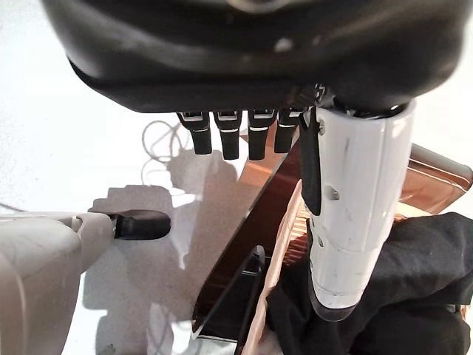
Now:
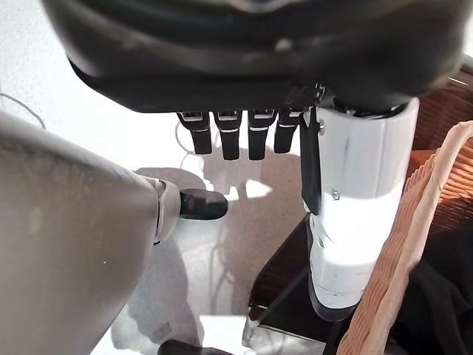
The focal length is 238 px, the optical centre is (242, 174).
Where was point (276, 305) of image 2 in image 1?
[211, 316]
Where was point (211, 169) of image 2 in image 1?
[154, 190]
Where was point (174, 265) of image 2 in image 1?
[117, 286]
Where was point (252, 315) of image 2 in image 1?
[195, 327]
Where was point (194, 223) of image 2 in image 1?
[137, 244]
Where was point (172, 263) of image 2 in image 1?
[114, 285]
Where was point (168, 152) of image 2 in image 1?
[107, 175]
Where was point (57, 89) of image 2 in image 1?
out of view
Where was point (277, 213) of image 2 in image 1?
[220, 227]
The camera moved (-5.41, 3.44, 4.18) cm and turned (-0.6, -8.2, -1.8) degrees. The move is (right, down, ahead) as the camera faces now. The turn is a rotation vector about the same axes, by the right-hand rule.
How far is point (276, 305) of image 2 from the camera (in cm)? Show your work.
Same point in image 1: (211, 316)
Lens distortion: small
Without the rotation = (211, 316) rotated by (0.6, 8.2, 1.8) degrees = (241, 311)
Parallax in x = 241 - 276 = -35 px
Pixels from centre = 241 - 242 = -1 px
Depth = (focal length × move right - pixels from centre × move ahead) / parallax = (238 × (-5.41) - (-1) × 4.18) / (-35) = (-1287.58 - (-4.18)) / (-35) = -1283.4 / (-35) = 36.7 cm
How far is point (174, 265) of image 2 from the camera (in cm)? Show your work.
Same point in image 1: (117, 286)
Lens distortion: small
Without the rotation = (117, 286) rotated by (0.6, 8.2, 1.8) degrees = (155, 273)
Parallax in x = 155 - 174 = -19 px
Pixels from centre = 155 - 242 = -87 px
Depth = (focal length × move right - pixels from centre × move ahead) / parallax = (238 × (-5.41) - (-87) × 4.18) / (-19) = (-1287.58 - (-363.66)) / (-19) = -923.92 / (-19) = 48.6 cm
